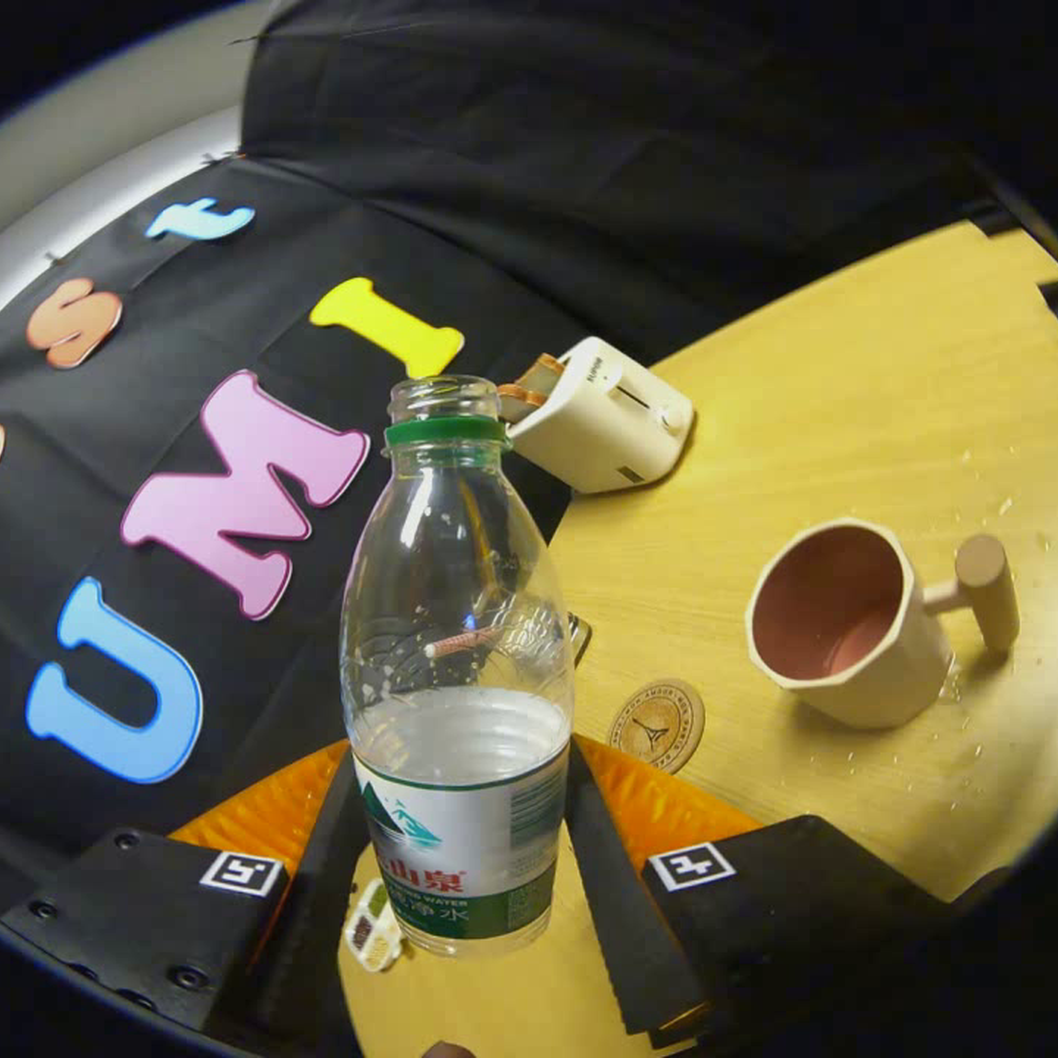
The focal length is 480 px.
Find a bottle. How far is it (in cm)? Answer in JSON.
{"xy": [453, 619], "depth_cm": 10.0}
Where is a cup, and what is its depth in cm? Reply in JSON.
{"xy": [845, 637], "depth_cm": 19.8}
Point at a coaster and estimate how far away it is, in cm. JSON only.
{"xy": [656, 729], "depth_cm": 31.3}
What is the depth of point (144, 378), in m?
0.655
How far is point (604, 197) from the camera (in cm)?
68.8
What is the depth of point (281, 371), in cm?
73.6
